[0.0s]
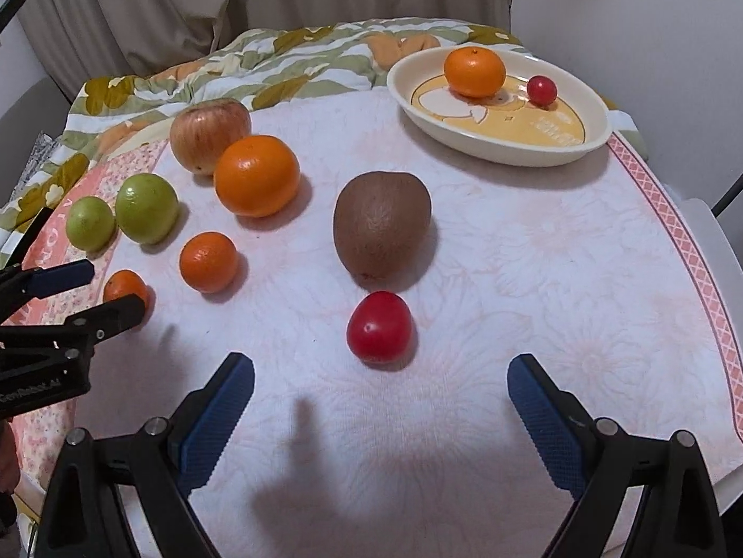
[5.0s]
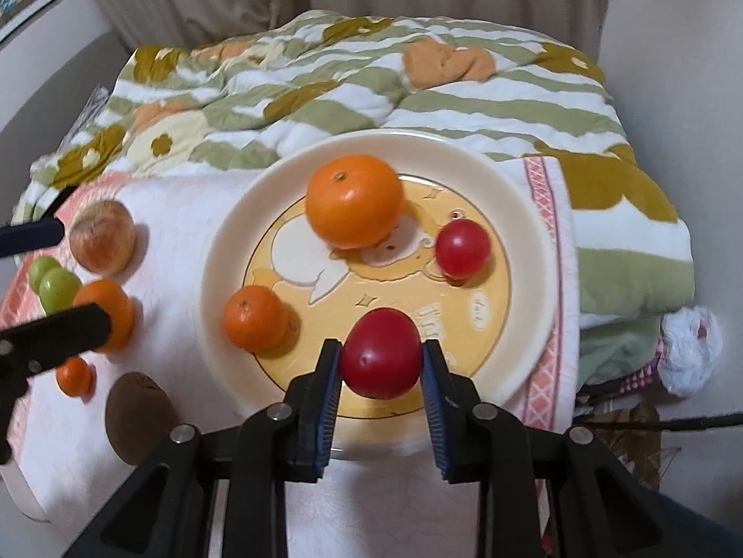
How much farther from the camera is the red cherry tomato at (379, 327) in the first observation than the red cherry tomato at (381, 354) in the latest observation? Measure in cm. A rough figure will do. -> 3 centimetres.
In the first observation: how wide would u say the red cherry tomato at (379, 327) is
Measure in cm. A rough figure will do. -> 3 centimetres.
